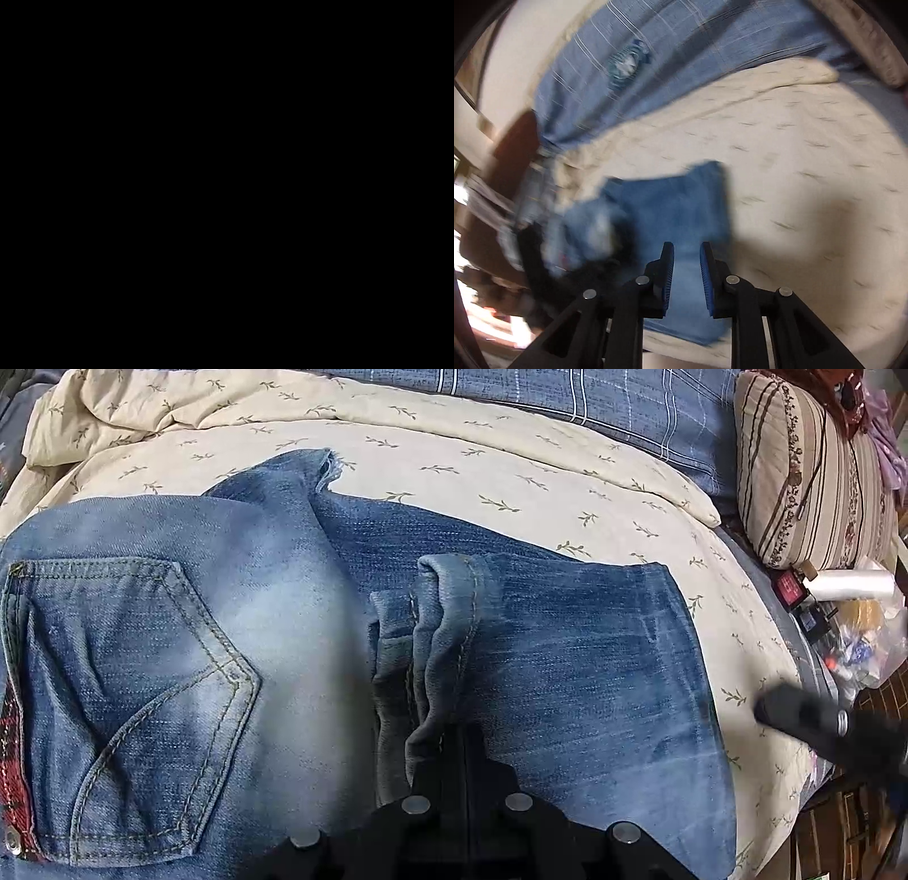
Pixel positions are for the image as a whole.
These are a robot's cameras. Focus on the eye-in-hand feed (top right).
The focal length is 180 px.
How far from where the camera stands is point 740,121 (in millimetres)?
227

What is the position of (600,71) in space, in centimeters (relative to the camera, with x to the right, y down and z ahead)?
(-25.2, -38.9, 37.9)

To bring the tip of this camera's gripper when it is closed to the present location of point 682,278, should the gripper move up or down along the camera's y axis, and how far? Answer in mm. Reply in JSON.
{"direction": "down", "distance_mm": 43}

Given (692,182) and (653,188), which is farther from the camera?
(653,188)

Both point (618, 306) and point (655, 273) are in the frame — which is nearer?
point (618, 306)

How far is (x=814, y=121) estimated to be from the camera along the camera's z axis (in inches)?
6.03

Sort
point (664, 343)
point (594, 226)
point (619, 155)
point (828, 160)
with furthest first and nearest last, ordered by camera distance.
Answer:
point (619, 155), point (594, 226), point (664, 343), point (828, 160)

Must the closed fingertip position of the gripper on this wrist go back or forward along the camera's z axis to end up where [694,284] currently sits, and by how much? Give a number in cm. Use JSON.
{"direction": "forward", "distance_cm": 2.4}

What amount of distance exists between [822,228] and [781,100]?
186 millimetres

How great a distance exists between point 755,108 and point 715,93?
0.384ft

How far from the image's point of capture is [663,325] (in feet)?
0.475

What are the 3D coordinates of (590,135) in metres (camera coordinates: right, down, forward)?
(-0.325, -0.225, 0.520)

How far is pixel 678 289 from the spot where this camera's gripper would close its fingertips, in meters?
0.063

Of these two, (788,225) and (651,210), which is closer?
(788,225)

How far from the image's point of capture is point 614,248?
23.4 cm

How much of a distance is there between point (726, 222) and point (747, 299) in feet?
0.346

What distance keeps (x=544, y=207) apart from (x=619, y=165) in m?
0.348

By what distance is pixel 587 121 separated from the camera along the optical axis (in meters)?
0.463

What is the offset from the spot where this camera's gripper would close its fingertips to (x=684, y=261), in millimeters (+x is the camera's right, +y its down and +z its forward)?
(0, 26, 39)

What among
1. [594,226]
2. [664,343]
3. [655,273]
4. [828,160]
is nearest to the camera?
[655,273]

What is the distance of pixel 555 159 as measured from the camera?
0.571 metres

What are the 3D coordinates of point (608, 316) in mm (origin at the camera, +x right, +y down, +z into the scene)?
(-35, 55, 63)

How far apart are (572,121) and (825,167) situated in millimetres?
692

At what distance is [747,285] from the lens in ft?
0.233

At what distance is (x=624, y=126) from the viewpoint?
18.35 inches

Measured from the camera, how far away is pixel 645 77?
35.5 centimetres

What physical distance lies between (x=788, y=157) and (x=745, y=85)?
18.9cm
